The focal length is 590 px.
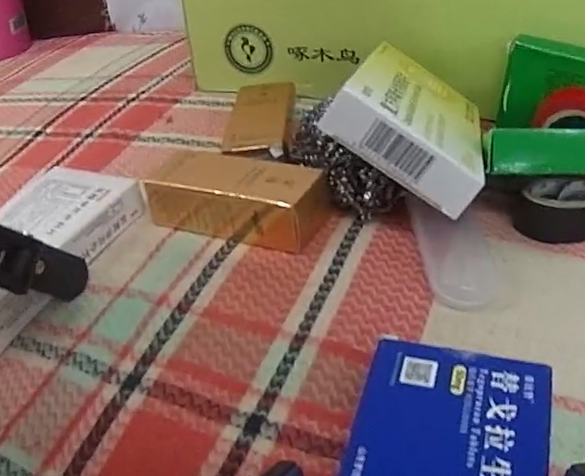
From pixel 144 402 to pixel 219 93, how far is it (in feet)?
0.844

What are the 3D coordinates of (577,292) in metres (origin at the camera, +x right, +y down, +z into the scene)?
(0.114, 0.020, 0.221)

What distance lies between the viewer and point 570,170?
0.232 m

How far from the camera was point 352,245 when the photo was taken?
0.834 ft

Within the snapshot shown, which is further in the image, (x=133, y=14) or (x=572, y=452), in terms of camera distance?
(x=133, y=14)

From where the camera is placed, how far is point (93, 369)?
0.695 ft

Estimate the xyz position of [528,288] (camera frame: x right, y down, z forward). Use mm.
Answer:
(93, 19, 225)

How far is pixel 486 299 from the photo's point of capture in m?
0.220

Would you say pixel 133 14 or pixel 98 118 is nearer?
pixel 98 118

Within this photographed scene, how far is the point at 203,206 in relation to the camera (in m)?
0.265

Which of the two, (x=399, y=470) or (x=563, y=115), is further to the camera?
(x=563, y=115)

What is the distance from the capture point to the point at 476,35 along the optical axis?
310 mm

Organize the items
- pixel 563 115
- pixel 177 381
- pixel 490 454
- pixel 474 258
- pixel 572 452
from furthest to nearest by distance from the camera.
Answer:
pixel 563 115 → pixel 474 258 → pixel 177 381 → pixel 572 452 → pixel 490 454

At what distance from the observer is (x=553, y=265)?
0.235 metres

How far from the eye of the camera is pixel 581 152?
0.230 m

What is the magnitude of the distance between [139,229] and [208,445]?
13.4cm

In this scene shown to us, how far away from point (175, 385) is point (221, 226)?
8.5cm

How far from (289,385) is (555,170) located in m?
0.140

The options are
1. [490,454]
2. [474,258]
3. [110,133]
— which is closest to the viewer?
[490,454]

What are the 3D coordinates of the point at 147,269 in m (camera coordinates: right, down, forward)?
(-0.064, 0.012, 0.257)

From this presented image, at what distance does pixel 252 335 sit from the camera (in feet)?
0.716

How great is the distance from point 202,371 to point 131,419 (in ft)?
0.101

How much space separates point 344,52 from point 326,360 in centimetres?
21.2
